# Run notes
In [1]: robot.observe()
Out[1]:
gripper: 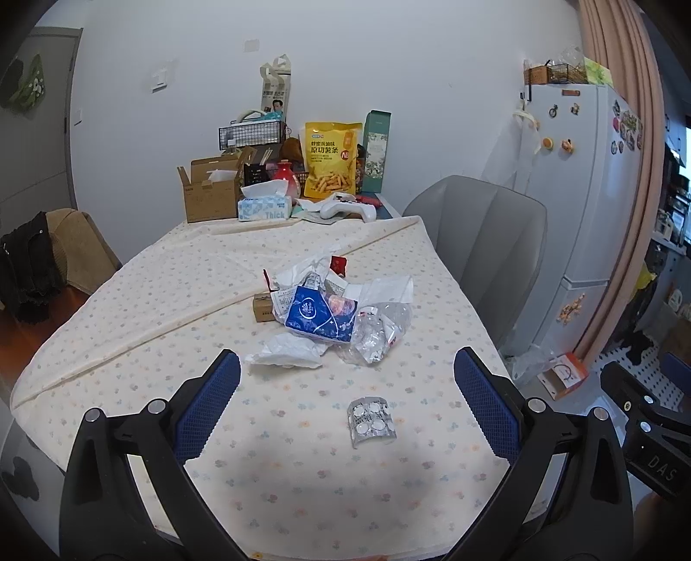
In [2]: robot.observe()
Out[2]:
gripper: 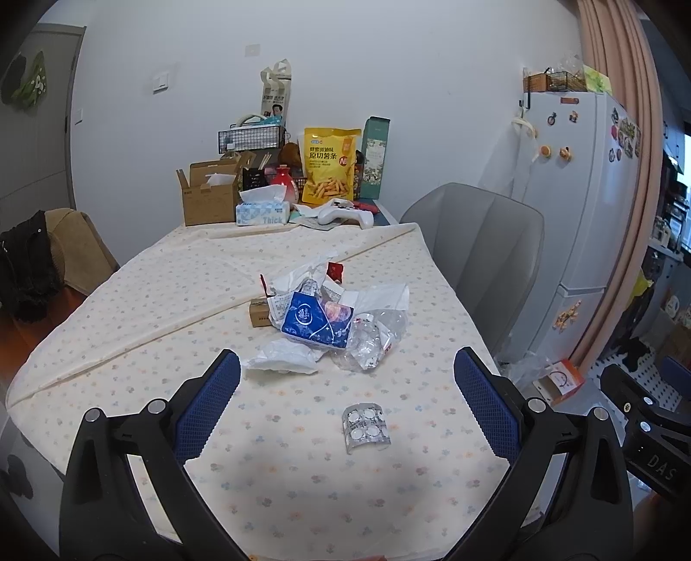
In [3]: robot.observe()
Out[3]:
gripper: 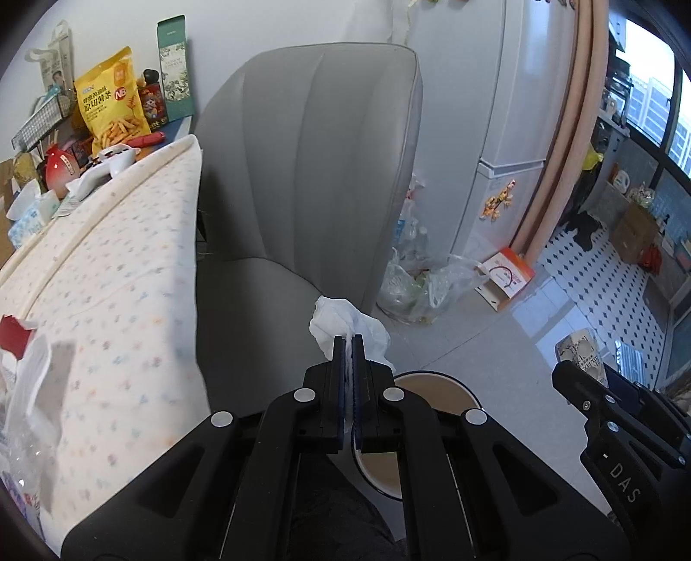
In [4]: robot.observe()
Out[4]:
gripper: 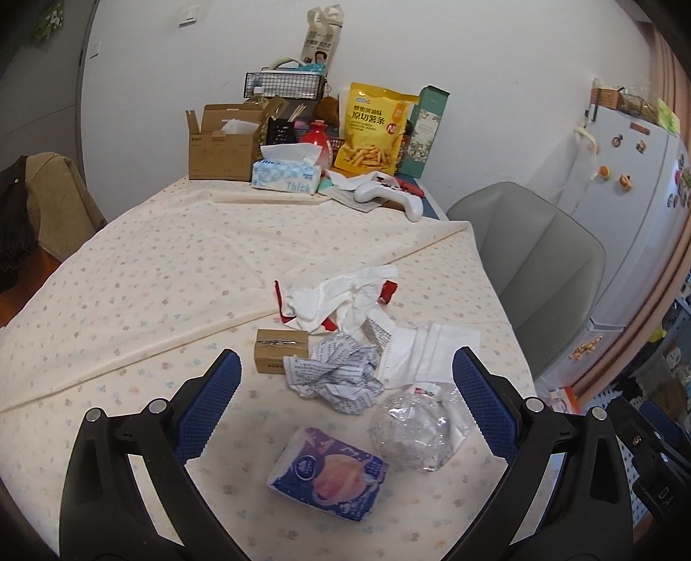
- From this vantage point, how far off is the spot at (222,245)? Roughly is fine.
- Approx. 350 millimeters.
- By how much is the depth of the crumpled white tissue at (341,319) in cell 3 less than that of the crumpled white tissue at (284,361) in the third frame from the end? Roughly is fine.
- 108 millimeters.
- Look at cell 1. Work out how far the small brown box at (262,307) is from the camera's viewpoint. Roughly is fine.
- Approx. 334 millimeters.
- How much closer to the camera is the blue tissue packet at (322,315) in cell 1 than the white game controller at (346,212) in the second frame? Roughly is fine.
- 427 millimeters.
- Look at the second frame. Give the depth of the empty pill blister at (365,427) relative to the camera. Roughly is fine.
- Approx. 200 millimeters.
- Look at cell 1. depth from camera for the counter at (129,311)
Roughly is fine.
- Approx. 325 millimeters.
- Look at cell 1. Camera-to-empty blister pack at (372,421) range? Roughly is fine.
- Approx. 200 millimeters.
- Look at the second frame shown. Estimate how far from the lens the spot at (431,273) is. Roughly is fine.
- Approx. 521 millimeters.
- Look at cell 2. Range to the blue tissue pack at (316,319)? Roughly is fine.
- Approx. 295 millimeters.
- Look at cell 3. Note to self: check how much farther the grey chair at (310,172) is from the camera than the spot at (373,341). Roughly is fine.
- Approx. 271 millimeters.
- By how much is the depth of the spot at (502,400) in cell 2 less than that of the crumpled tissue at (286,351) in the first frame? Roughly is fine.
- 186 millimeters.
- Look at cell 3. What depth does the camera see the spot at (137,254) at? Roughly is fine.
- Approx. 199 millimeters.
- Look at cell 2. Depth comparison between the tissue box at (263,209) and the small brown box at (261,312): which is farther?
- The tissue box.
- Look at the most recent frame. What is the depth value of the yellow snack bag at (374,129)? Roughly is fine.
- Approx. 696 millimeters.
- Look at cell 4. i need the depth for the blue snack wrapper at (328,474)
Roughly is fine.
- Approx. 143 millimeters.
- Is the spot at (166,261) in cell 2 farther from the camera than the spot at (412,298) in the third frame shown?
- Nope.
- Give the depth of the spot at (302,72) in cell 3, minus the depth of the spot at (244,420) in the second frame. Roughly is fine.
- 143 millimeters.
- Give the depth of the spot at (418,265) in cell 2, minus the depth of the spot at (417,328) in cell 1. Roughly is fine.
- 198 millimeters.
